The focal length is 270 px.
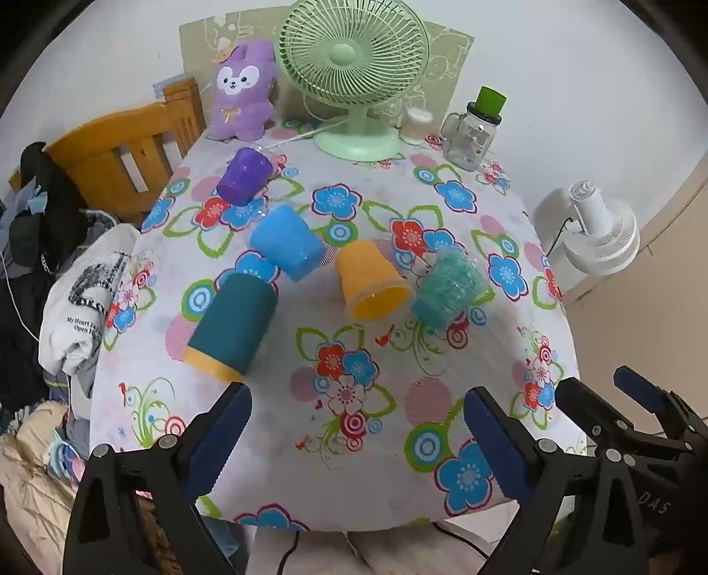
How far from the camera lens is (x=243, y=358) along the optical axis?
242 millimetres

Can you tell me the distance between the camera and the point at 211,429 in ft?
0.259

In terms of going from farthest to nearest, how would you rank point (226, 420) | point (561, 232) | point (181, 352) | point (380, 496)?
point (561, 232) > point (181, 352) > point (380, 496) > point (226, 420)

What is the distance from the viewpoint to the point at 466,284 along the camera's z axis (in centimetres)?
28.1

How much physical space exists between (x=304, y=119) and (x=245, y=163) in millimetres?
284

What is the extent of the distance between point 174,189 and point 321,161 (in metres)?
0.276

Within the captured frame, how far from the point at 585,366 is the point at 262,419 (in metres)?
1.432

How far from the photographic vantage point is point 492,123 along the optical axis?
37.4 centimetres

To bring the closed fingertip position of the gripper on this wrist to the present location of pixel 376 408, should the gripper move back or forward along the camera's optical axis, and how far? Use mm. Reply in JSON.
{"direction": "forward", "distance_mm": 144}

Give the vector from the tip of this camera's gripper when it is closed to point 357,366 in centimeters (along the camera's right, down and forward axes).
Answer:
(0.1, 2.8, 16.1)

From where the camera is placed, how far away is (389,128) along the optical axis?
485mm

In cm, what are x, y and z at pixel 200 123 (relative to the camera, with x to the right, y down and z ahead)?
(-35.9, -42.6, 44.0)

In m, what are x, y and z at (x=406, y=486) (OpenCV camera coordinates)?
(0.052, 0.188, 0.239)

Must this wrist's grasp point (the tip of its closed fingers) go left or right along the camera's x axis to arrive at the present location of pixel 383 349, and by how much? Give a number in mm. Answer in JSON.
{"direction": "right", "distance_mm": 30}

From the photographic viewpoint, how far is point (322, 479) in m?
0.234

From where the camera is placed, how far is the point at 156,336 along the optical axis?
26.8cm

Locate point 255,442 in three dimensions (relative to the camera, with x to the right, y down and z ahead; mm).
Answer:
(-104, 138, 241)

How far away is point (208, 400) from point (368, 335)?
0.196 meters

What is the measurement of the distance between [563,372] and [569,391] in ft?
0.989

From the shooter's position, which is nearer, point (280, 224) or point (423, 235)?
point (280, 224)

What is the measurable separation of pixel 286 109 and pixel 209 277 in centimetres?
44.4

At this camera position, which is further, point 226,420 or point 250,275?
point 250,275

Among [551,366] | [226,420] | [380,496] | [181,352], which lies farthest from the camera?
[551,366]

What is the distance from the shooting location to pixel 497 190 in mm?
479

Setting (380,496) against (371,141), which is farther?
(371,141)

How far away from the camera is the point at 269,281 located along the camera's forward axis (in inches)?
12.65

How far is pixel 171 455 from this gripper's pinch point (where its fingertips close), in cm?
9.1
